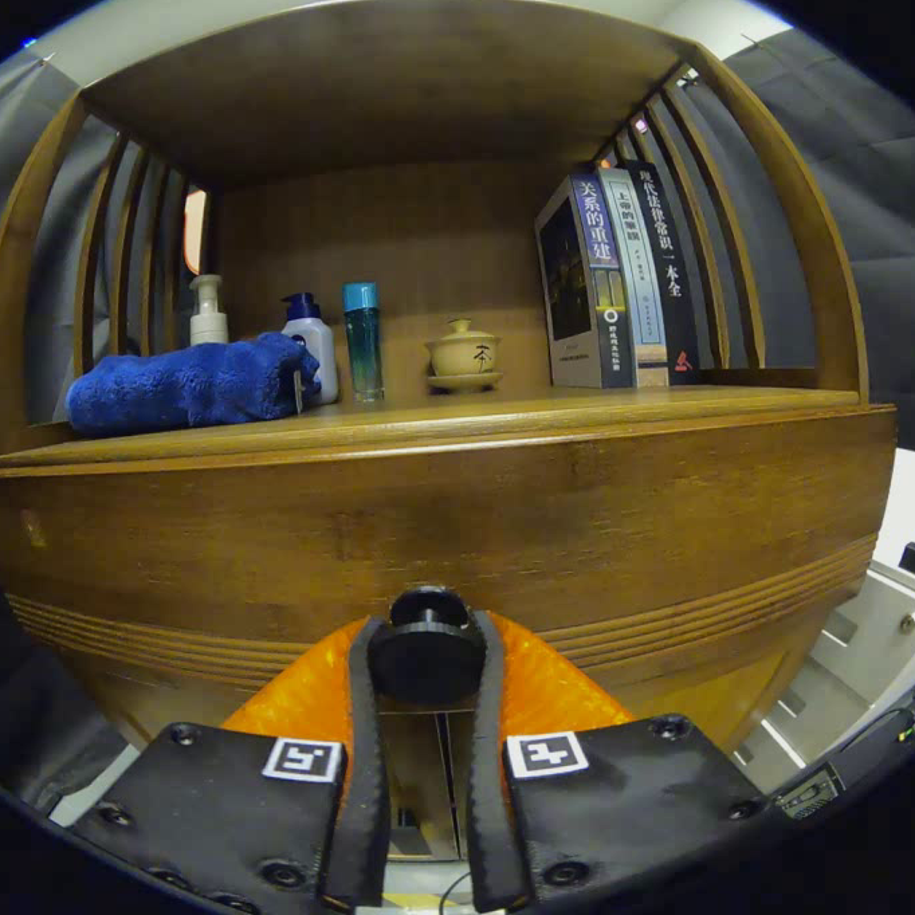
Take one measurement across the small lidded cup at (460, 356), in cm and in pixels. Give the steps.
Physical size ≈ 7.5 cm
Opposite edges: (429, 356), (497, 356)
Size in pixels = 497 - 429 = 68 px
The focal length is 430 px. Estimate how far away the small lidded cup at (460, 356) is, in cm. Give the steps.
Distance = focal length · physical size / size in pixels = 430 · 7.5 / 68 = 47.4 cm
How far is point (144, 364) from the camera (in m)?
0.246
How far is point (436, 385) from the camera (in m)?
0.485
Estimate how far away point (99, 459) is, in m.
0.146
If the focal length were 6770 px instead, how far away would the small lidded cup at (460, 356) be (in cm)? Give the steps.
Distance = focal length · physical size / size in pixels = 6770 · 7.5 / 68 = 746.7 cm
